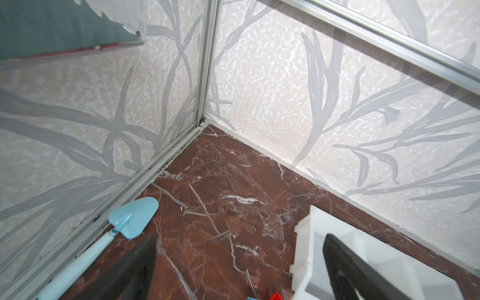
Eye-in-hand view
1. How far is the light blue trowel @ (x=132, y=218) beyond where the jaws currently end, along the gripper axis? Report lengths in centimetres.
18.1
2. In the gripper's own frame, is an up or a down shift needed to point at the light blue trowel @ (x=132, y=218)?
down
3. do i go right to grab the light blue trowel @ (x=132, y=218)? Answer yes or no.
no
